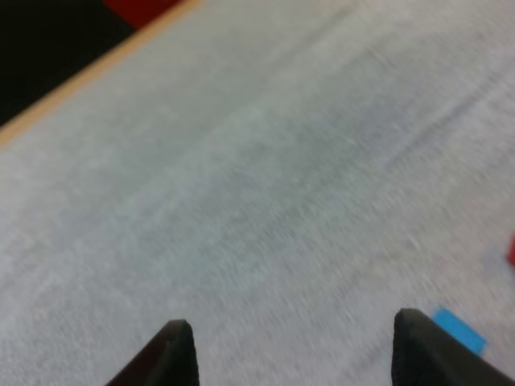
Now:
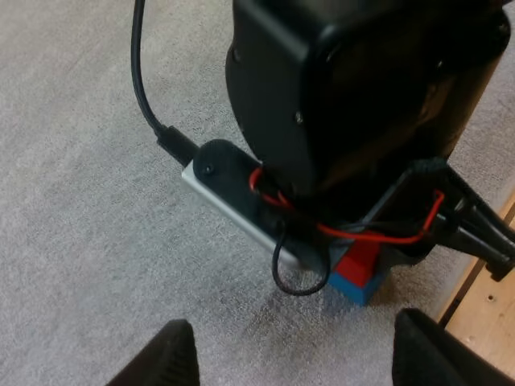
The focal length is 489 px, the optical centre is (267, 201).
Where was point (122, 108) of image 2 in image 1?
[219, 167]
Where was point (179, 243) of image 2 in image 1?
[261, 305]
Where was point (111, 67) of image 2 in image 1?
[212, 128]
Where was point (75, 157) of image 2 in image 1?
[171, 209]
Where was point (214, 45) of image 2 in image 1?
[311, 114]
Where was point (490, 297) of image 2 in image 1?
out of view
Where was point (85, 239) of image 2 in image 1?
[172, 290]
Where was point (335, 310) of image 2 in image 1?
out of view
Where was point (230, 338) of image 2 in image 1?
out of view
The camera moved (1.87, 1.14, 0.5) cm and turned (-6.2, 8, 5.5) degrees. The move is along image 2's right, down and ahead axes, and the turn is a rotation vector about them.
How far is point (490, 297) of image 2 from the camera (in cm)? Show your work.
Match in image 1: out of view, so can't triangulate
Depth by eye ~ 37.1 cm
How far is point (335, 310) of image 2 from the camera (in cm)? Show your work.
Match in image 1: out of view, so can't triangulate
Depth by eye ~ 38.7 cm
